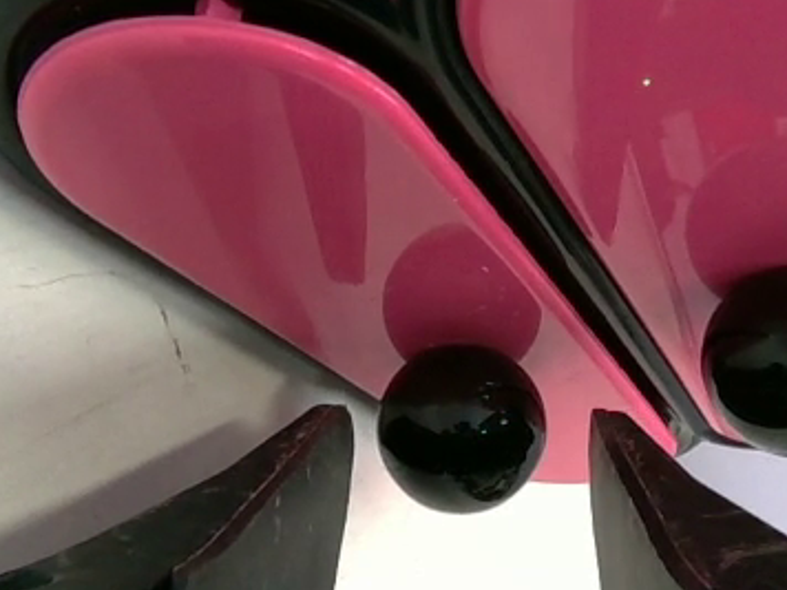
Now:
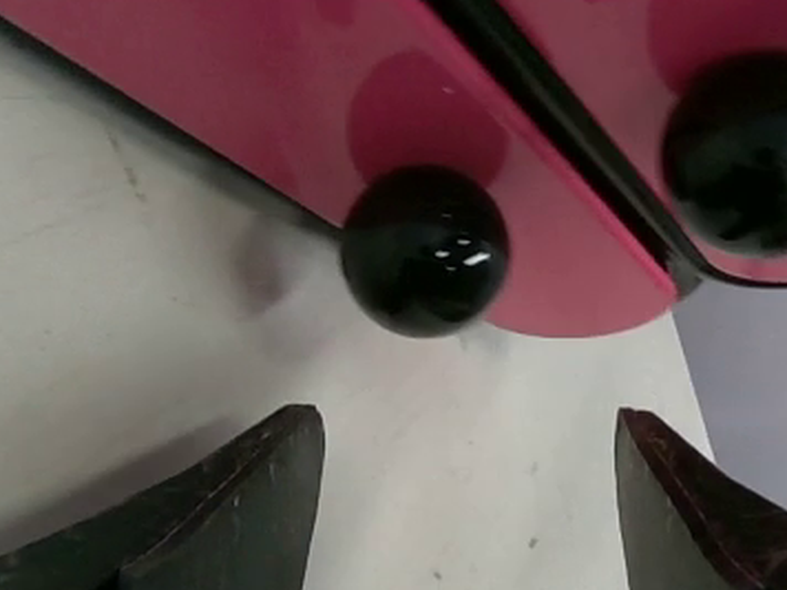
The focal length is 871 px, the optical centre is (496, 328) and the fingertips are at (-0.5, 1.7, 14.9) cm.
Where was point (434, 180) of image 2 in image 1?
[473, 360]
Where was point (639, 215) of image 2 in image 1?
[654, 386]
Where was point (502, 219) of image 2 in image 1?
[538, 395]
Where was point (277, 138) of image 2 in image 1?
[305, 303]
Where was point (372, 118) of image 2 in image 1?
[420, 300]
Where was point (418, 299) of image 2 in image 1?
[453, 475]
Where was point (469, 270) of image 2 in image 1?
[506, 449]
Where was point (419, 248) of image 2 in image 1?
[458, 424]
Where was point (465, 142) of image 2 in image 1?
[505, 324]
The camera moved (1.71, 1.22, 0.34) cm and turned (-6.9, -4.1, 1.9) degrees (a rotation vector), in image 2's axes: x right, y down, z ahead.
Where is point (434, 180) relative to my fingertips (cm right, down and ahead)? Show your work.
Match in image 1: (473, 360)
Lens distortion: small
Without the rotation = (473, 360) rotated by (6.9, 4.1, -1.9) degrees = (535, 255)
Disparity in x = 535 - 434 = 101 px
Pixels from centre = 535 - 496 = 39 px
Depth = (focal length · move right - pixels from centre · move ahead) / disparity = (871 · 1.71 - 39 · 0.34) / 101 = (1489.41 - 13.26) / 101 = 1476.15 / 101 = 14.6 cm
Right of the camera = (x - centre x) · depth / focal length = (434 - 496) · 14.6 / 871 = -1.0 cm
Down from the camera = (y - centre y) · depth / focal length = (180 - 328) · 14.6 / 871 = -2.5 cm
From the fingertips = (right, down, depth) - fingertips = (-1.0, -2.5, 14.6) - (-0.5, 1.7, 14.9) = (-0.5, -4.2, -0.3) cm
Is that point where the fingertips would close? no
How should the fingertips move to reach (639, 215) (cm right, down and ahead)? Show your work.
Match in image 1: (654, 386)
Lens distortion: small
Without the rotation = (654, 386) rotated by (6.9, 4.1, -1.9) degrees = (719, 275)
Disparity in x = 719 - 639 = 80 px
Pixels from centre = 719 - 496 = 223 px
Depth = (focal length · move right - pixels from centre · move ahead) / disparity = (871 · 1.71 - 223 · 0.34) / 80 = (1489.41 - 75.82) / 80 = 1413.59 / 80 = 17.7 cm
Right of the camera = (x - centre x) · depth / focal length = (639 - 496) · 17.7 / 871 = 2.9 cm
Down from the camera = (y - centre y) · depth / focal length = (215 - 328) · 17.7 / 871 = -2.3 cm
From the fingertips = (right, down, depth) - fingertips = (2.9, -2.3, 17.7) - (-0.5, 1.7, 14.9) = (3.4, -4.0, 2.8) cm
Is that point where the fingertips would close? no
